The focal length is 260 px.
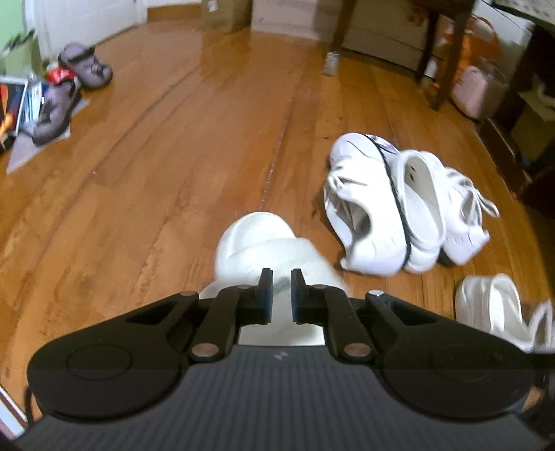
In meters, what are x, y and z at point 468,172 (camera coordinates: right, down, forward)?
(0.505, -0.117, 0.561)

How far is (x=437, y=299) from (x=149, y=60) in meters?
1.110

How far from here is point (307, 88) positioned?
26.99 inches

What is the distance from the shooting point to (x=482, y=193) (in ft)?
1.684

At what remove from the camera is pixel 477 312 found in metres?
0.274

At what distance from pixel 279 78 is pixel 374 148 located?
483 millimetres

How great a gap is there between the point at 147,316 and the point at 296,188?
0.378m

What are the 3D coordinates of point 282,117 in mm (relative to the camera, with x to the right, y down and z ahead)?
(3, -224, 568)

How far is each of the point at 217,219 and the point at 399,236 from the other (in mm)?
254

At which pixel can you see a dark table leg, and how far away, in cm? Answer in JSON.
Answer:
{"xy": [455, 53], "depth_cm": 58.0}

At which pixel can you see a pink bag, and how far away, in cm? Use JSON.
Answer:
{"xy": [475, 90], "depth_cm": 70.4}

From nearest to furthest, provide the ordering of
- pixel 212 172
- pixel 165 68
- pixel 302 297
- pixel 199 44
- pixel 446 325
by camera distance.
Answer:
pixel 446 325 < pixel 302 297 < pixel 212 172 < pixel 165 68 < pixel 199 44

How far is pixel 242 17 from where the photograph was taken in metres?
0.985

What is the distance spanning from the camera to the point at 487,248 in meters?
0.403

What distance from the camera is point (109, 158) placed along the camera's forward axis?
16.92 inches

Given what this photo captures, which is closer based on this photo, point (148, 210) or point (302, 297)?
point (302, 297)

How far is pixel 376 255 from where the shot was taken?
0.290 meters

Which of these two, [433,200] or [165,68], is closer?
[433,200]

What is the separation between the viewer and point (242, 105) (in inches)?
22.99

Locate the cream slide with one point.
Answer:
(264,250)
